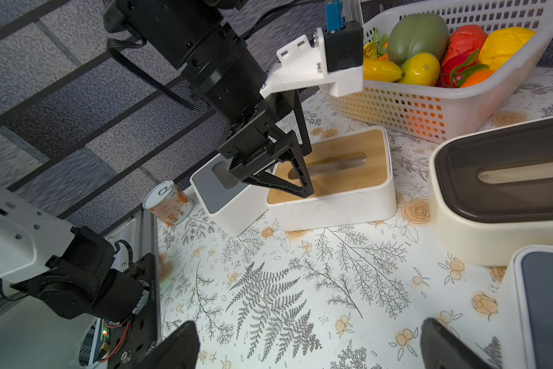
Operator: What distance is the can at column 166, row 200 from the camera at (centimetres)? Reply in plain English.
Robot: 47.2 cm.
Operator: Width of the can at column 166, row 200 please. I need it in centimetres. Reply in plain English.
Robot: About 9.6 cm, judging by the image.
